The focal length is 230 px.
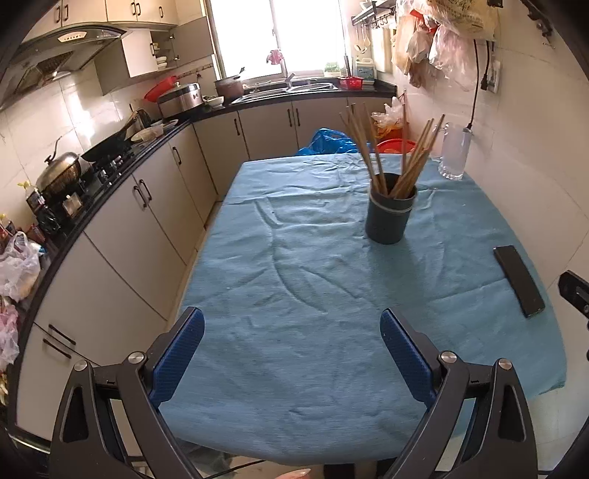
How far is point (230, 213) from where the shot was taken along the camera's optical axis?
490 millimetres

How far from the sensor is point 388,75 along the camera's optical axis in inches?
45.52

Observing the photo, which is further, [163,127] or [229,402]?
[163,127]

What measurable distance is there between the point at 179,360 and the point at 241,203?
460 millimetres

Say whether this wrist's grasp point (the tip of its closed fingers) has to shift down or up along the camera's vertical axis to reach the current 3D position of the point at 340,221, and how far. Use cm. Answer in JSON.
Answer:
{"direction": "up", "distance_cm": 8.2}

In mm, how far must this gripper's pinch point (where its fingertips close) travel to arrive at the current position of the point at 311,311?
188

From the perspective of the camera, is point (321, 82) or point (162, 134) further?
point (321, 82)

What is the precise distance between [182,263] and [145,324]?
48.3 centimetres

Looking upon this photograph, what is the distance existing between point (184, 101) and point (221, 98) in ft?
1.003

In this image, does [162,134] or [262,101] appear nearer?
[162,134]

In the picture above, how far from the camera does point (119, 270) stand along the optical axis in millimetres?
741

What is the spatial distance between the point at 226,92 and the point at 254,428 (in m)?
1.968

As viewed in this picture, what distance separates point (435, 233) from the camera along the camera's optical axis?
14.88 inches

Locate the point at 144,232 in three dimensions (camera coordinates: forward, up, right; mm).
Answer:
(929, 65, -721)

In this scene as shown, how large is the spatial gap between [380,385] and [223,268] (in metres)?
0.306

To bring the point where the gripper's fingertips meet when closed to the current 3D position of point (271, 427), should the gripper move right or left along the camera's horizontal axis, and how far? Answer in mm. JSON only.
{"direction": "left", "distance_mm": 25}

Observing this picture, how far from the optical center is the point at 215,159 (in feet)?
5.173

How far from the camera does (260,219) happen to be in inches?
18.20

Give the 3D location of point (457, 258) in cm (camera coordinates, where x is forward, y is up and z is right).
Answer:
(33.1, -2.2, 29.9)

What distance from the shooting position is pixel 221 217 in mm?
484

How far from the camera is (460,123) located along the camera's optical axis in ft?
2.012

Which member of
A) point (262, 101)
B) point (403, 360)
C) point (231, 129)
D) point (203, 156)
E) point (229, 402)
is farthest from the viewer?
point (203, 156)

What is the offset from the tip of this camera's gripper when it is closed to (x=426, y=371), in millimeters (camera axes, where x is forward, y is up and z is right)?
(-67, -12, 50)

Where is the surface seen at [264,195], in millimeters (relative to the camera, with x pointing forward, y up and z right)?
(524, 119, -66)

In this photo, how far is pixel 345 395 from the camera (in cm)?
21.9

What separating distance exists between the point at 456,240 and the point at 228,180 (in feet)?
5.523

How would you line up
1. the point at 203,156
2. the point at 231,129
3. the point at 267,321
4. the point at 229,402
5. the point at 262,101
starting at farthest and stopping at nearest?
the point at 203,156, the point at 231,129, the point at 262,101, the point at 267,321, the point at 229,402
